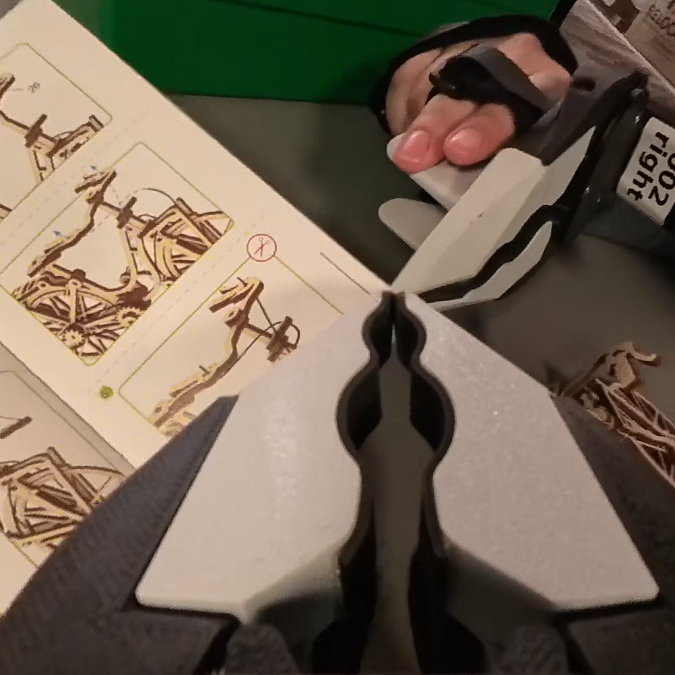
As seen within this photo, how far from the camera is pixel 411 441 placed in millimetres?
196

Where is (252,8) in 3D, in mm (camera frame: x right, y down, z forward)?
(-37, -152, 263)

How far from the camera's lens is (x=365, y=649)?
0.481 ft

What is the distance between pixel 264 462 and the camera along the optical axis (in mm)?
84

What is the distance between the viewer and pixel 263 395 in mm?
98

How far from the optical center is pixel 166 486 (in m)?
0.082

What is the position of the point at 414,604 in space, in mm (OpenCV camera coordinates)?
(24, 80, 158)

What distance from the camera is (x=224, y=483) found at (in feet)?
0.266

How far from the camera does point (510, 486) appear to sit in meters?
0.076

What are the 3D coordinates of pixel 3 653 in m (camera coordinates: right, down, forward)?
(-0.035, 0.034, 0.063)

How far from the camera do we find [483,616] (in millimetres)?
68

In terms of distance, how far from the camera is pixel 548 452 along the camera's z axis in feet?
0.266
